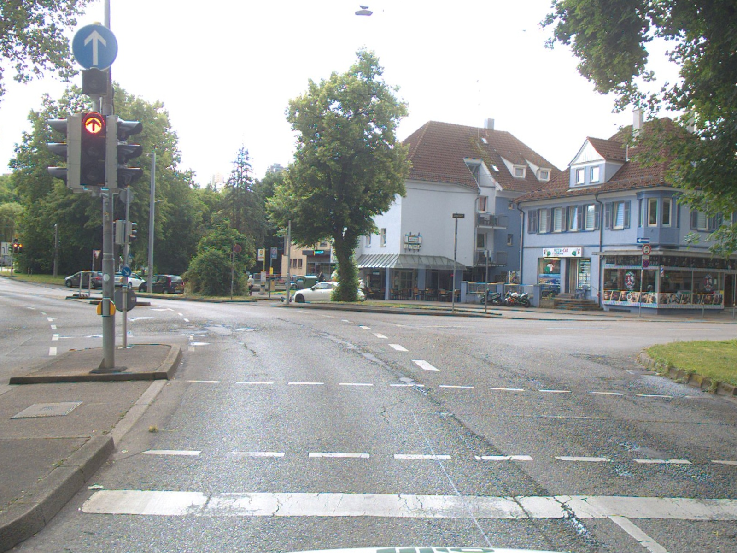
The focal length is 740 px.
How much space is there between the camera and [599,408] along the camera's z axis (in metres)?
8.96

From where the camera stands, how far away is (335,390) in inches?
381

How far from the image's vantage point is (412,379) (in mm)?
10844

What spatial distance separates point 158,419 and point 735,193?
37.5 ft

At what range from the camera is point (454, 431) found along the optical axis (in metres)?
7.33

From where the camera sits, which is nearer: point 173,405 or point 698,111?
point 173,405

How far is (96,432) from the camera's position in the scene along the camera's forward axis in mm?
6922

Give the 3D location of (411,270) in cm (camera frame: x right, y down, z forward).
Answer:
(356, -48, 6108)

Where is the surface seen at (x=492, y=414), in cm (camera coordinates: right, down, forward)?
(139, 146, 826)

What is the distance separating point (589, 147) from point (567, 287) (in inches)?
358

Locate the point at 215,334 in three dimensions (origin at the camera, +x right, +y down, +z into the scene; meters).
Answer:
(-3.72, 1.35, 18.26)

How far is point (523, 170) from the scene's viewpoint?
2454 inches

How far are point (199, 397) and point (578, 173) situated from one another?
44864 millimetres

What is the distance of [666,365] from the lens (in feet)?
43.6

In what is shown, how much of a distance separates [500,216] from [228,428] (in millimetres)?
54912

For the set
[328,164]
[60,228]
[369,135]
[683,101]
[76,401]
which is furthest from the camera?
[60,228]

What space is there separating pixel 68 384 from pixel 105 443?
4575mm

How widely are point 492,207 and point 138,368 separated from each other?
5172 centimetres

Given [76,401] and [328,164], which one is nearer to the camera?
[76,401]

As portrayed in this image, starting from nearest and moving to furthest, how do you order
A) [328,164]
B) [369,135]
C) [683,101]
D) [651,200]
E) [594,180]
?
[683,101], [328,164], [369,135], [651,200], [594,180]

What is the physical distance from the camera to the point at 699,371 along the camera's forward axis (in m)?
11.9

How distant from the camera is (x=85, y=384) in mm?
10081

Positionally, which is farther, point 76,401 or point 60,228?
point 60,228
